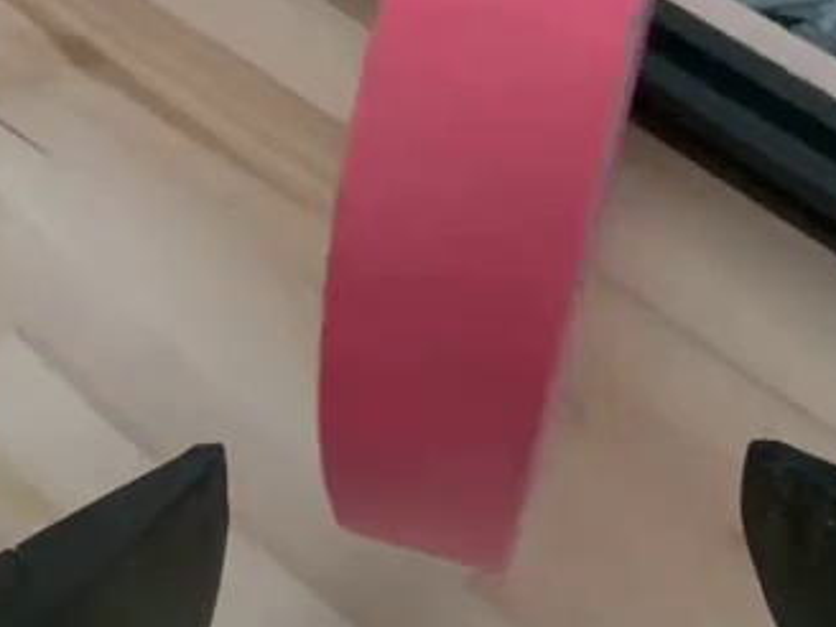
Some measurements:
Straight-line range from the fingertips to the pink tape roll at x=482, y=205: 0.044 meters.
